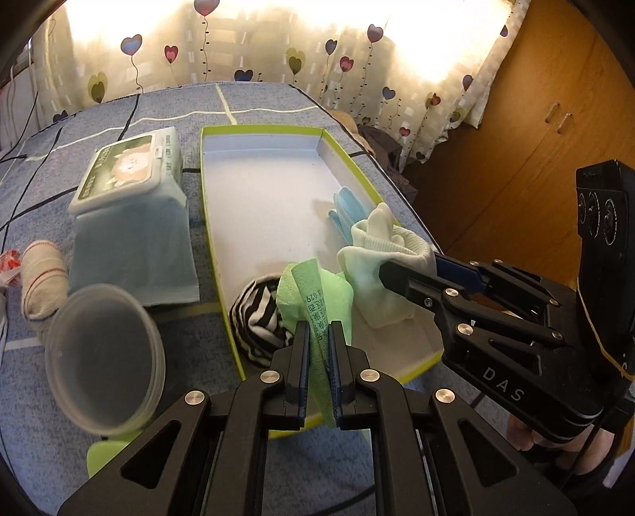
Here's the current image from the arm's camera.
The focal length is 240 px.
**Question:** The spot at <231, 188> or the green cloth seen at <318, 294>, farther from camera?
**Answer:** the spot at <231, 188>

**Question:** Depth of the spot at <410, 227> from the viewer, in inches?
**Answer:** ~9.7 inches

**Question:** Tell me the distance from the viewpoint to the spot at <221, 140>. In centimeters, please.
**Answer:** ~23.2 centimeters

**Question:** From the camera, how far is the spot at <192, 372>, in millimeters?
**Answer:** ~126 millimeters

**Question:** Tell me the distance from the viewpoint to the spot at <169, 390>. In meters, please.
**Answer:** ~0.114 meters

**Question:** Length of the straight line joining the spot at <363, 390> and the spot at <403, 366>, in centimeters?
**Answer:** ~11.0 centimeters

